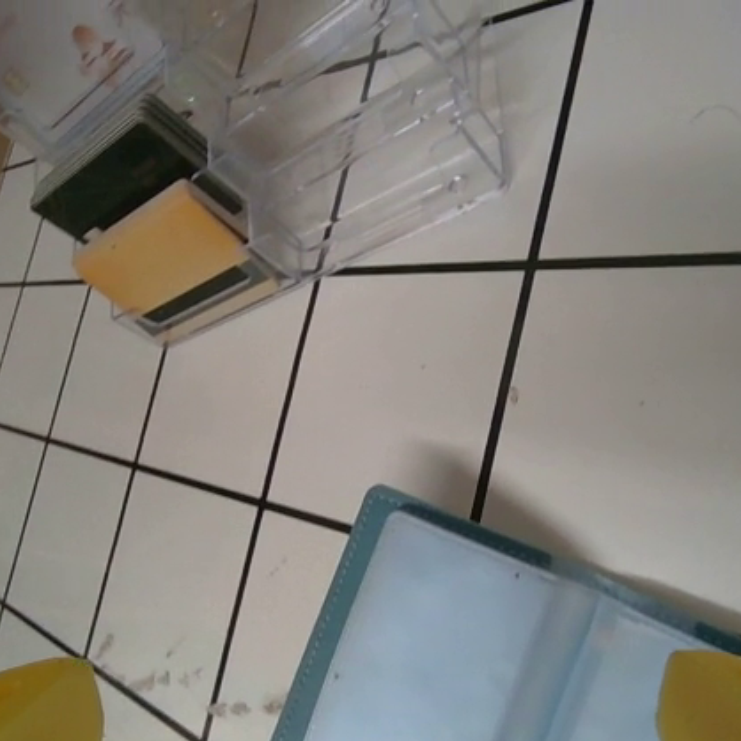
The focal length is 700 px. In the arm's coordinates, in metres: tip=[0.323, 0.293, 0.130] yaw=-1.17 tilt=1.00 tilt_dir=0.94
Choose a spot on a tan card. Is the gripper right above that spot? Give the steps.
Tan card: at (160, 247)
Where the gripper would land: (654, 683)
Gap right in the image ≈ -0.156 m
Gap up in the image ≈ 0.172 m
Image right, in the arm's axes = (cos(yaw), sin(yaw)) = (cos(-1.17), sin(-1.17)) = (0.390, -0.921)
Image up, in the arm's axes = (-sin(yaw), cos(yaw)) = (0.921, 0.390)
Move = gap right * image right + gap up * image up = -0.156 * (0.390, -0.921) + 0.172 * (0.921, 0.390) = (0.098, 0.211) m
New position = tip + move = (0.323, 0.293) + (0.098, 0.211) = (0.421, 0.504) m
Length of the move = sqrt(0.098^2 + 0.211^2) = 0.233 m
Lined up (within 0.02 m)? 0.233 >= 0.02, so no
